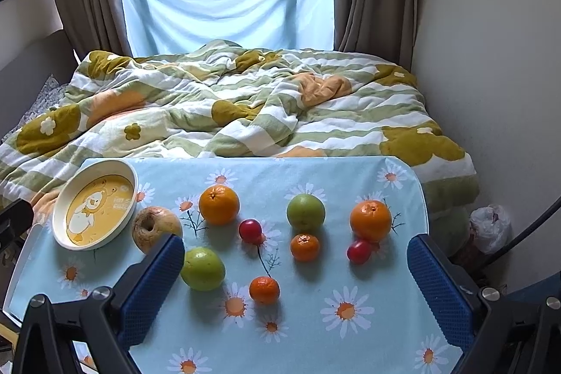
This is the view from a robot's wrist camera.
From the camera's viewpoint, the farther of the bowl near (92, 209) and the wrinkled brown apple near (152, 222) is the bowl.
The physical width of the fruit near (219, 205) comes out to 5.5 centimeters.
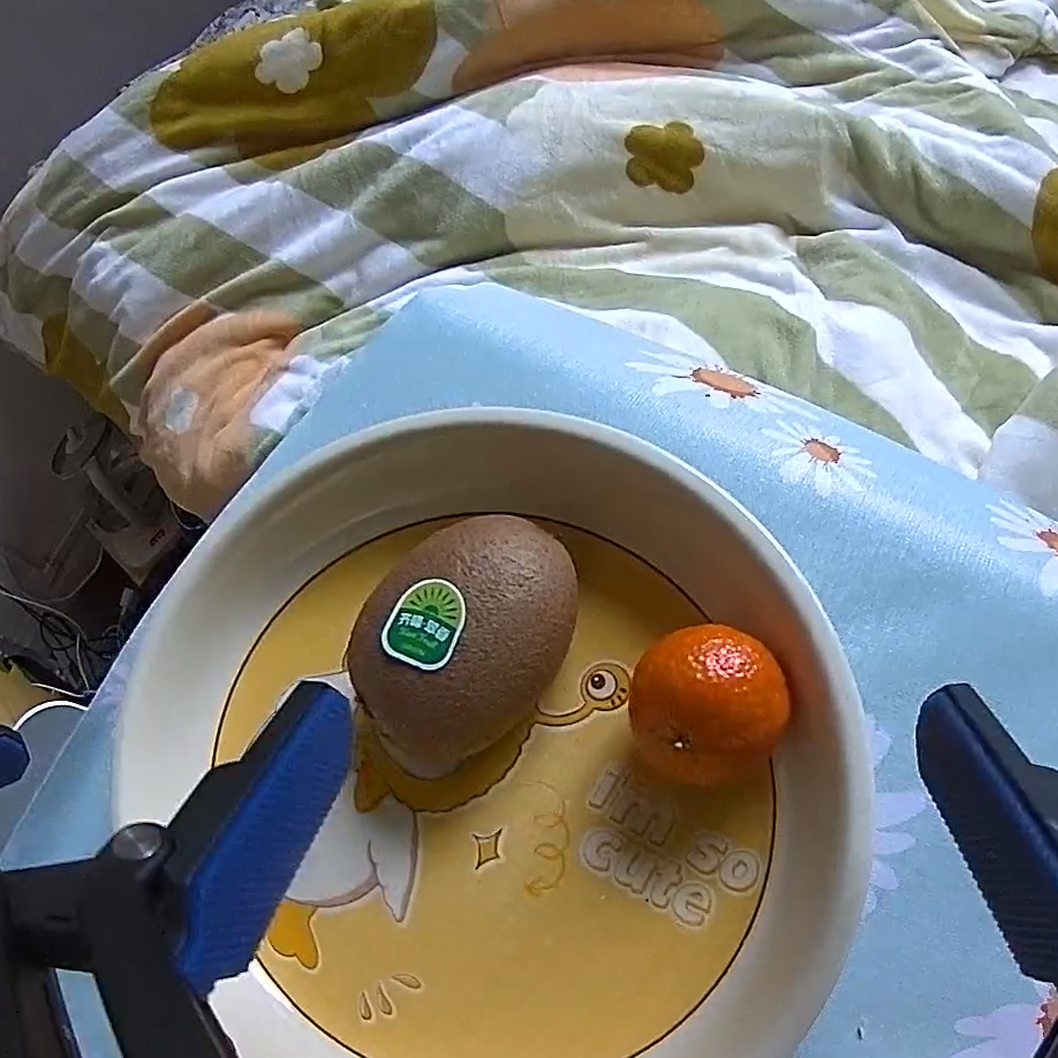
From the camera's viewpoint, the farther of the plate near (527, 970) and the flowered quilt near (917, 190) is the flowered quilt.
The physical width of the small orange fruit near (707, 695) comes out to 3.5 centimeters.
